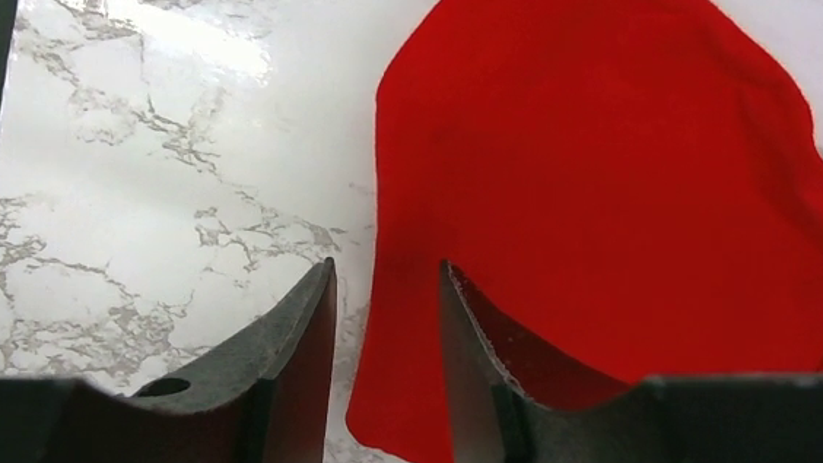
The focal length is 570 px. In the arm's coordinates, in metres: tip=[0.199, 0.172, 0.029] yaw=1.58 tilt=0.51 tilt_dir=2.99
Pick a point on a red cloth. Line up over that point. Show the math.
Red cloth: at (591, 145)
Going straight down, the gripper lands at: (380, 256)
Offset right in the image ≈ 0.059 m
Offset up in the image ≈ 0.032 m
Image right, in the arm's axes = (cos(yaw), sin(yaw)) = (cos(1.58), sin(1.58)) = (-0.009, 1.000)
Image up, in the arm's axes = (-sin(yaw), cos(yaw)) = (-1.000, -0.009)
Move = offset right × image right + offset up × image up = 0.059 × (-0.009, 1.000) + 0.032 × (-1.000, -0.009) = (-0.033, 0.059) m
New position = tip + move = (0.199, 0.172) + (-0.033, 0.059) = (0.166, 0.231) m
Length of the move = √((-0.033)² + 0.059²) = 0.068 m
Lined up before moving (within 0.02 m)? 0.068 ≥ 0.02, so no
